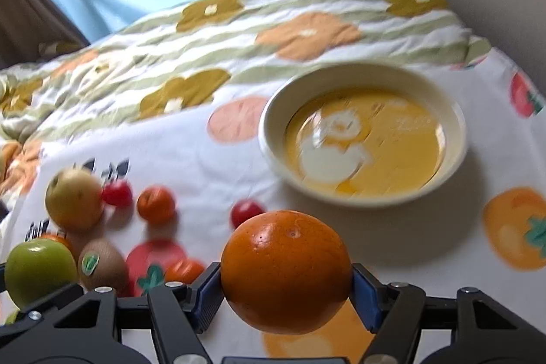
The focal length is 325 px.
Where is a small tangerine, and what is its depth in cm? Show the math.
Pixel: (156, 204)
Endpoints: (156, 185), (156, 226)
Size in the image = 226 - 185 = 41 px
True size: about 3.9 cm
Depth = focal length * true size / size in the image = 325 * 3.9 / 41 = 30.9 cm
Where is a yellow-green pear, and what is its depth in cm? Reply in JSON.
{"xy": [74, 199], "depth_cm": 28.4}
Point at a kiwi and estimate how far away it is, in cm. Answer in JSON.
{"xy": [102, 264], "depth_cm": 24.5}
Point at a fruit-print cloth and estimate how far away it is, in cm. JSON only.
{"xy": [176, 152], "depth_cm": 36.2}
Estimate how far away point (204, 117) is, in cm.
39.1
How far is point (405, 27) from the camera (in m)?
0.774
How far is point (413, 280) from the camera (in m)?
0.230
